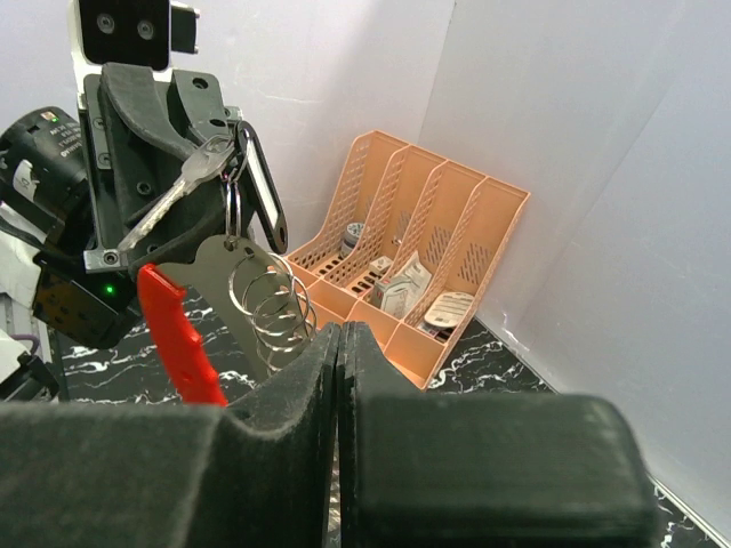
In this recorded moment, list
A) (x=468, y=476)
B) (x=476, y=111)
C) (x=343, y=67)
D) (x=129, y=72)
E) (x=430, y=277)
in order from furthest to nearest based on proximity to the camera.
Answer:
1. (x=430, y=277)
2. (x=476, y=111)
3. (x=343, y=67)
4. (x=129, y=72)
5. (x=468, y=476)

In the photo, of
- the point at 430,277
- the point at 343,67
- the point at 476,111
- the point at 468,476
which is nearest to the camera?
the point at 468,476

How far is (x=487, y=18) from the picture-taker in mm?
798

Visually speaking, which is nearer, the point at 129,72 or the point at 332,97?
the point at 129,72

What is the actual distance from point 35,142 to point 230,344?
51.3 centimetres

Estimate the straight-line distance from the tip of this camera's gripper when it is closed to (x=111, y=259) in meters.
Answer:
0.122

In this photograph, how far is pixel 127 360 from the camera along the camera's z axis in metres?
0.668

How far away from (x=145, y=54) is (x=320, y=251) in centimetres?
69.0

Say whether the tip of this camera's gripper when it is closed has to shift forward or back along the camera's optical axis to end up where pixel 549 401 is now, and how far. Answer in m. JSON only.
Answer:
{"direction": "back", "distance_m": 0.115}

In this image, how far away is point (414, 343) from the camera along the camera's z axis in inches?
28.73

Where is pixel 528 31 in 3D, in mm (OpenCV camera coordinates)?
(272, -414, 746)

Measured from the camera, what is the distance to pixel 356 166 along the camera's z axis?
0.881 metres

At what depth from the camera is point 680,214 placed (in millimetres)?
625

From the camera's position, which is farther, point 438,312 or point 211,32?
point 438,312

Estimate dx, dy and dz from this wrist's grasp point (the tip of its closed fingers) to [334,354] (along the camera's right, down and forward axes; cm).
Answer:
(0.0, 0.2, -4.1)

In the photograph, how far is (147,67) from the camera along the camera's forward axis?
0.217 meters

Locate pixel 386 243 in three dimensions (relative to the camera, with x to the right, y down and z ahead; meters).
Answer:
(0.044, -0.075, 0.975)

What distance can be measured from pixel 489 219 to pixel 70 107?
2.237 ft

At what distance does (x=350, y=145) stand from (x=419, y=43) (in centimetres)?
23.0

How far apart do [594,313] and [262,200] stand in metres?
0.733

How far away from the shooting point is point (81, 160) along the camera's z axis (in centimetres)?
26.4

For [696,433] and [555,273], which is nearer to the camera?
[696,433]

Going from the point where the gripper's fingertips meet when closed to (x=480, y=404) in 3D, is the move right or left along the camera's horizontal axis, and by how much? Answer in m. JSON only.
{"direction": "right", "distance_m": 0.017}

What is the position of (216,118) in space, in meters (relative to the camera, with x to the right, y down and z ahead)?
(-0.072, -0.077, 0.216)

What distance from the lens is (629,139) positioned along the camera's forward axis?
2.166 feet

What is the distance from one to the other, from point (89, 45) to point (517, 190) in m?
0.691

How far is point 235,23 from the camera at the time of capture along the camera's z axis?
0.656 m
